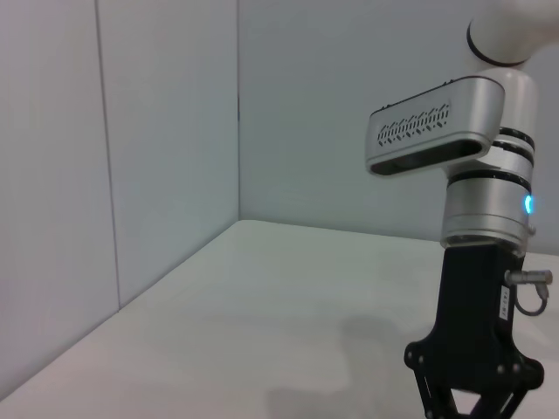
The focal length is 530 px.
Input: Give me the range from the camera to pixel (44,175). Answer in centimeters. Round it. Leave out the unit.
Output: 51
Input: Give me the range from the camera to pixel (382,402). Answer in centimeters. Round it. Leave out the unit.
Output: 50
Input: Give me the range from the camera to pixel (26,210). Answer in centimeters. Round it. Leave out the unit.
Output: 49
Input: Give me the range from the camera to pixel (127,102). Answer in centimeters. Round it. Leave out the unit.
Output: 62
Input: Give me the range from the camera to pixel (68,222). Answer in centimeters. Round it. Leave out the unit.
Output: 55
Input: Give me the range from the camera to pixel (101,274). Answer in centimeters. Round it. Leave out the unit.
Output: 61
